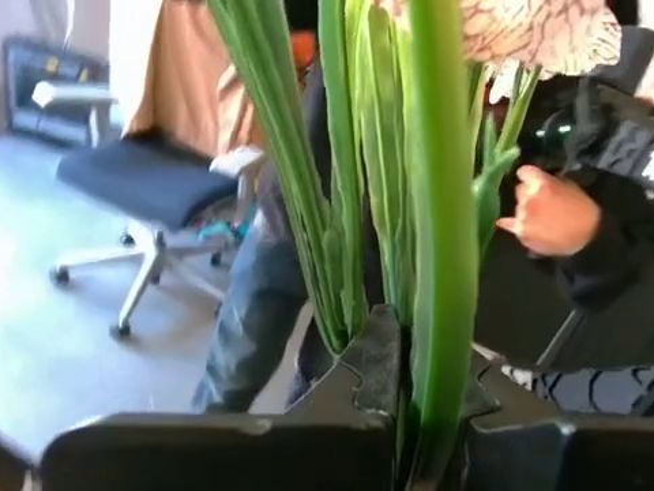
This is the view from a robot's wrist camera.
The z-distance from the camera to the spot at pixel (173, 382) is one hundred eighty-nine centimetres.
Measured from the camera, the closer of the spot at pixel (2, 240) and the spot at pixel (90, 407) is the spot at pixel (90, 407).
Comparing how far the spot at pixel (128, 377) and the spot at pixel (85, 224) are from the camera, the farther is the spot at pixel (85, 224).
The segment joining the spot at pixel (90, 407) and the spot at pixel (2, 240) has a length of one hundred fifteen centimetres.
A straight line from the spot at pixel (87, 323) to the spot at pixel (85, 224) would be eighty-one centimetres long.
